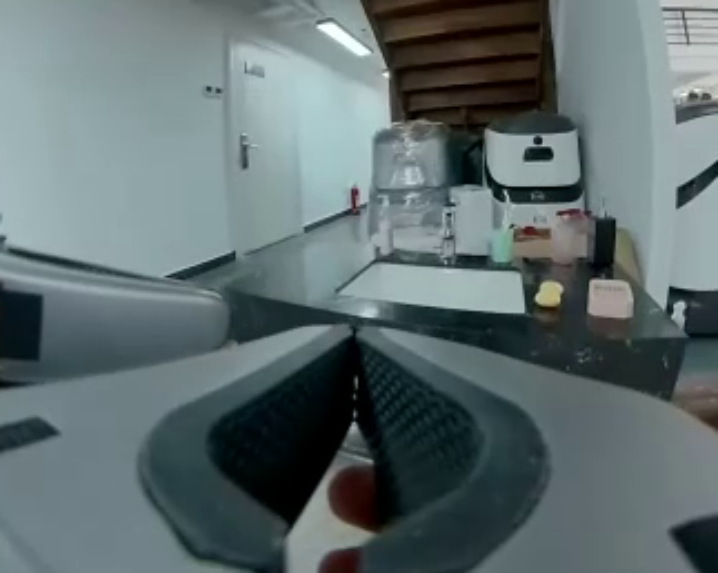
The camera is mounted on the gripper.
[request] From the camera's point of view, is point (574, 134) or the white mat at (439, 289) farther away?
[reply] point (574, 134)
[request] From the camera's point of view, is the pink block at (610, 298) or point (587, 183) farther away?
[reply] point (587, 183)
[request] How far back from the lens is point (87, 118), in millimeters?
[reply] 1575
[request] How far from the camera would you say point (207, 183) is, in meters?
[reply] 2.576
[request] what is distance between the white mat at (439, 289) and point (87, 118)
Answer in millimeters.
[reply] 2250
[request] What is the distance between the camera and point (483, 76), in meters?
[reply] 2.250
